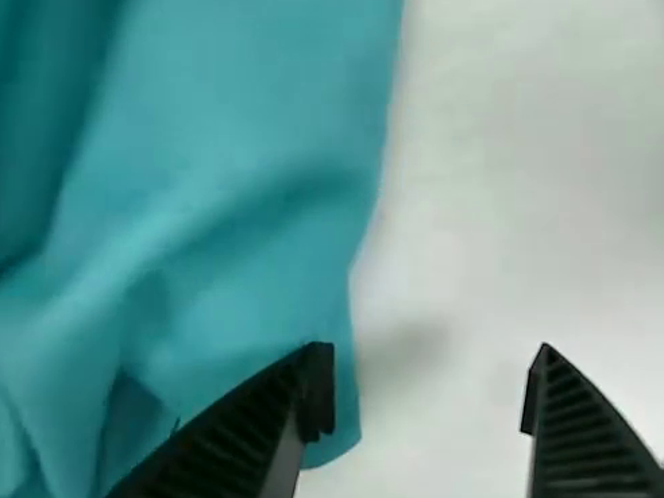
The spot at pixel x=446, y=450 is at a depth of 0.171 metres.
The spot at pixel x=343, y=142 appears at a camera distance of 0.131 metres.
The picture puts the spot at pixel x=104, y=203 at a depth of 0.132 metres.
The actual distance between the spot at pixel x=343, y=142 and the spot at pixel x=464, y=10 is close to 0.036 metres.
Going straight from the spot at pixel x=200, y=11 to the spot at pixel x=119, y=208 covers 0.043 metres.
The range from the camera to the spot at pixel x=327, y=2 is 0.123 metres.
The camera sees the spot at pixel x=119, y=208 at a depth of 0.131 metres.
